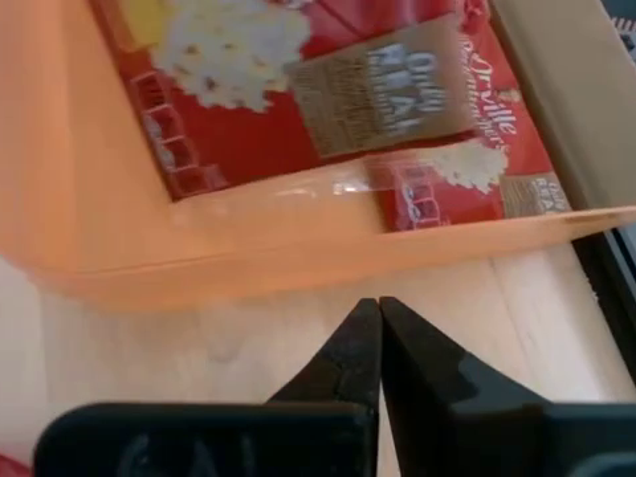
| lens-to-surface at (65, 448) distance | 3.6 centimetres |
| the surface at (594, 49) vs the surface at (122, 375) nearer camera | The surface at (122, 375) |
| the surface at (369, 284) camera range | 18.4 centimetres |
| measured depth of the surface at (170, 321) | 15.2 centimetres |
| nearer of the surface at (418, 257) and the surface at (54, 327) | The surface at (54, 327) |
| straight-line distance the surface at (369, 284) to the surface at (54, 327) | 11.6 centimetres |
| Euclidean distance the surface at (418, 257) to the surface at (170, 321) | 9.4 centimetres |
